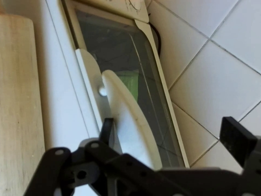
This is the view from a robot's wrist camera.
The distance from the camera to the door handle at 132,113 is 0.15 meters.
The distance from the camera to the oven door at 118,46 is 0.23 meters.
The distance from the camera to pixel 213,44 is 0.29 meters.
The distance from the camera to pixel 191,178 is 0.09 meters.
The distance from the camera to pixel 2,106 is 0.14 meters.
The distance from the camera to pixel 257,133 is 0.29 meters.
